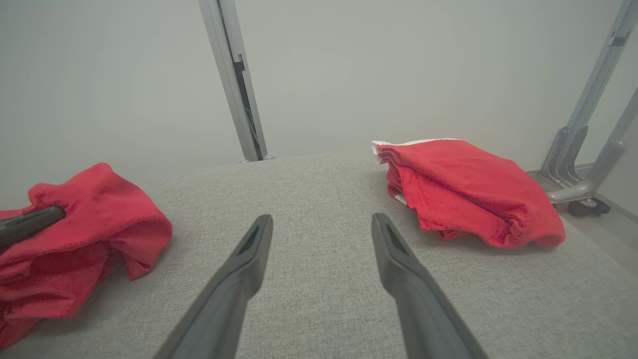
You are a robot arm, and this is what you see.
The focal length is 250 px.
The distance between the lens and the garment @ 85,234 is seven inches.
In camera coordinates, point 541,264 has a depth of eight inches.
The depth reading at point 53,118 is twenty-four inches.
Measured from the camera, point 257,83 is twenty-four inches away.
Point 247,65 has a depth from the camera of twenty-three inches.
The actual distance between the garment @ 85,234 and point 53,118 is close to twenty-eight inches.
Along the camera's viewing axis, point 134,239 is eight inches out.
